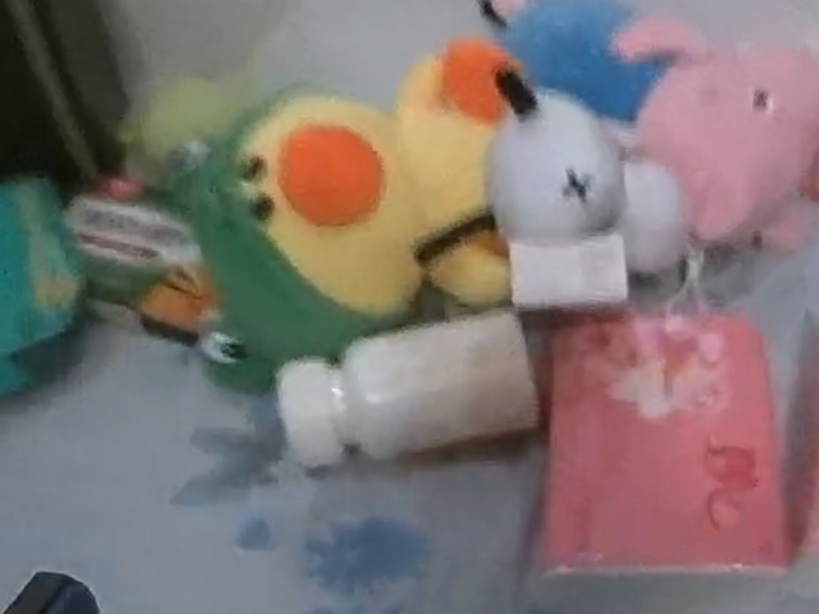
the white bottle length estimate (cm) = 10
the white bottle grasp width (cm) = 5
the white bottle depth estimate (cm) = 35
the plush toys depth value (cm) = 36
